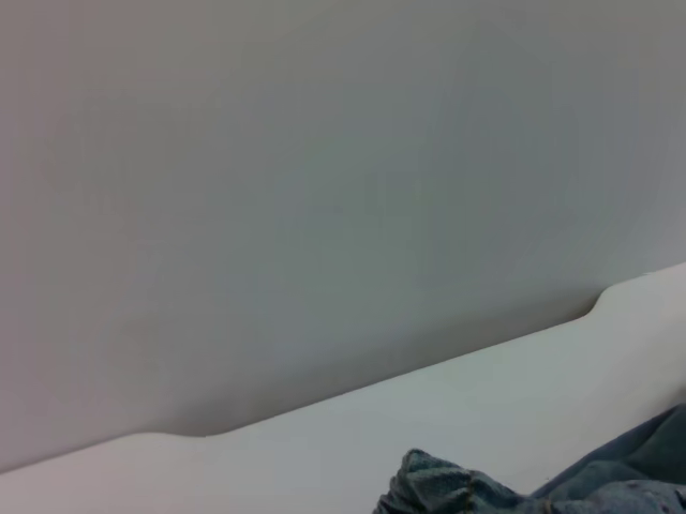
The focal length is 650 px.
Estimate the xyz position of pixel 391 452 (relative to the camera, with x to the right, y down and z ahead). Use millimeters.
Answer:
(36, 125, 425)

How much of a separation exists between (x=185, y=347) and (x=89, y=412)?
2.93 inches

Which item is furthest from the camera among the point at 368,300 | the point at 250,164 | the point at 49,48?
the point at 368,300

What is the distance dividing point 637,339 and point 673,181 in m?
0.135

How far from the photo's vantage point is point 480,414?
44.7cm

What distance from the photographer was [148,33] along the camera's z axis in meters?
0.294

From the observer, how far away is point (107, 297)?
1.221 feet

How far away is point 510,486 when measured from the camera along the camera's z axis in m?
0.400

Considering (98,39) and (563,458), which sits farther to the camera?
(563,458)

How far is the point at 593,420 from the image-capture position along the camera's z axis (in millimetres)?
440

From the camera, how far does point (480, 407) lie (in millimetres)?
453

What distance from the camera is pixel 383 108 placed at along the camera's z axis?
14.58 inches

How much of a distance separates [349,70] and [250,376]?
8.74 inches

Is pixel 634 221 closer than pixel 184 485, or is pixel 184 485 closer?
pixel 184 485

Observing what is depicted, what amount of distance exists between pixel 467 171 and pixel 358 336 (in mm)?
141

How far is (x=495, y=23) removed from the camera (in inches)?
14.85

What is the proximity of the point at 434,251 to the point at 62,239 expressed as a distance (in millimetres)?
239

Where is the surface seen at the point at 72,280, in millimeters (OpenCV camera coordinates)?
(-143, 11, 357)

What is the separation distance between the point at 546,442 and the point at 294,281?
7.63 inches

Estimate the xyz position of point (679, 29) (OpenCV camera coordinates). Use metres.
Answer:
(0.231, -0.156, 0.444)

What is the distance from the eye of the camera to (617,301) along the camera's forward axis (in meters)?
0.539

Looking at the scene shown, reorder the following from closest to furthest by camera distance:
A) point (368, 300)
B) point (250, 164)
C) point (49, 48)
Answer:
point (49, 48) → point (250, 164) → point (368, 300)

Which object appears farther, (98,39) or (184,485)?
(184,485)
